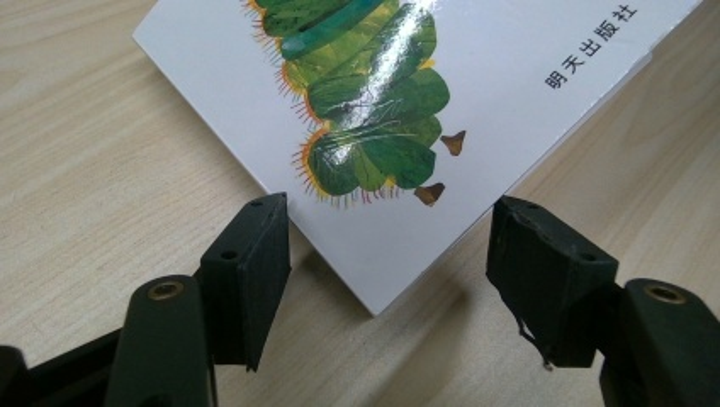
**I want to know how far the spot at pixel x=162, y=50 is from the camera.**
11.5 centimeters.

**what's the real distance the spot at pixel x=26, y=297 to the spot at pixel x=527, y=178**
16.3 centimeters.

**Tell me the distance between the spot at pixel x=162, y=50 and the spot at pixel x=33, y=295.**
8.1 centimeters.

